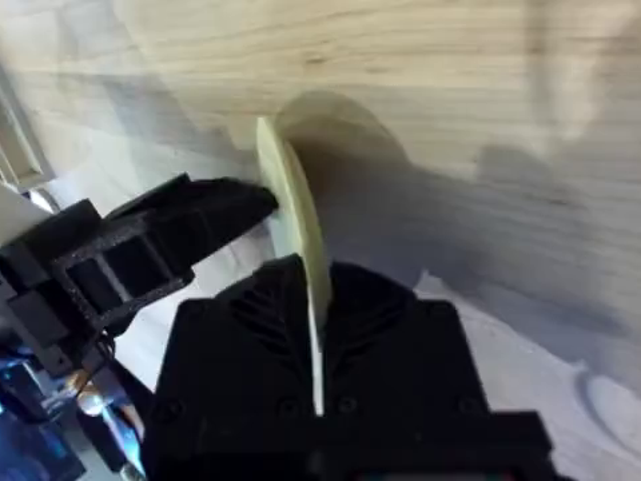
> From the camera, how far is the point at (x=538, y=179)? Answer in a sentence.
The camera is separated from the point at (x=538, y=179) by 15.5 cm.
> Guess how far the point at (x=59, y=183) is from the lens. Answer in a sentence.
The range from the camera to the point at (x=59, y=183) is 55.9 cm.
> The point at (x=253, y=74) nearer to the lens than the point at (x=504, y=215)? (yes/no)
No.
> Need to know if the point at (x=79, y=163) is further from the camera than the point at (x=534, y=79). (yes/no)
Yes.
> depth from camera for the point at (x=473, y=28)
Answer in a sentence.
The point at (x=473, y=28) has a depth from the camera of 14.6 cm.
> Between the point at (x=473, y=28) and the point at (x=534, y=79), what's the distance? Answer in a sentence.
The direct distance between the point at (x=473, y=28) and the point at (x=534, y=79) works out to 2.4 cm.
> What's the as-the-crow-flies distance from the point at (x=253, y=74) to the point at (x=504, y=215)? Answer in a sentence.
In the real scene, the point at (x=253, y=74) and the point at (x=504, y=215) are separated by 13.0 cm, point to point.
